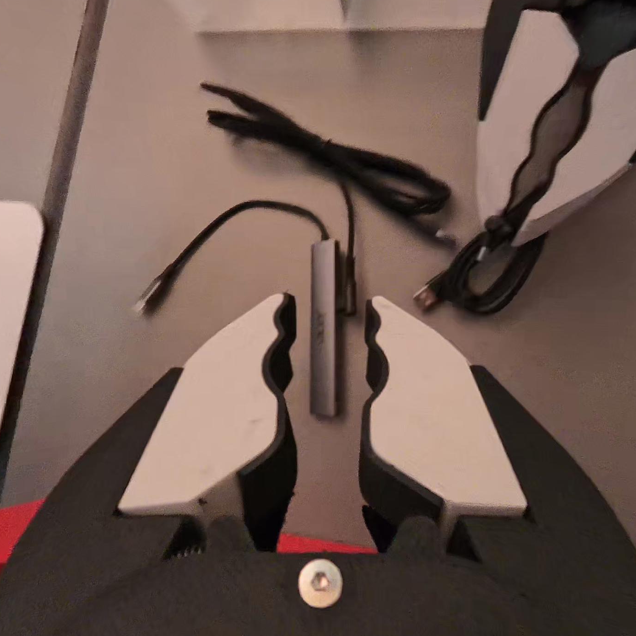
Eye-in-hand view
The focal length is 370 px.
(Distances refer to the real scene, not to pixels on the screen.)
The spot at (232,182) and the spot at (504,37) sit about 20.6cm from each other.
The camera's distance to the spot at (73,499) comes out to 6.5cm.
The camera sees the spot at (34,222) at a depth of 33.1cm.
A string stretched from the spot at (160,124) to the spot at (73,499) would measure 33.7cm.
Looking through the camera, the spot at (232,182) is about 30.1cm away.
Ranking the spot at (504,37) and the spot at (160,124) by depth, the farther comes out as the spot at (160,124).
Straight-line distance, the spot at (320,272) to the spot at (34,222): 26.0cm.
